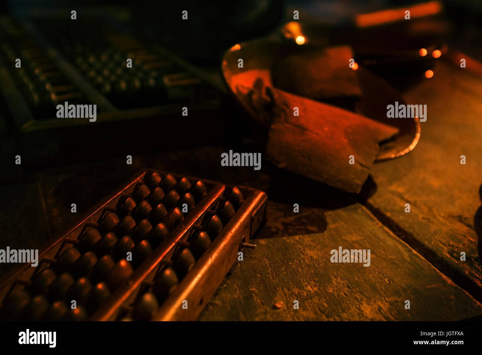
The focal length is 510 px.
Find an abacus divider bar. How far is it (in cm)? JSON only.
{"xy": [154, 259], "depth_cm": 28.6}
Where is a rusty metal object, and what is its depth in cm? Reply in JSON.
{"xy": [366, 104], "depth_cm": 45.1}
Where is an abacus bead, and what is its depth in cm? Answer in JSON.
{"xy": [165, 283], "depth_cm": 27.5}
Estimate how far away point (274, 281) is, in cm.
31.8
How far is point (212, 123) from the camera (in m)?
0.465
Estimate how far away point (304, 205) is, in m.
0.388
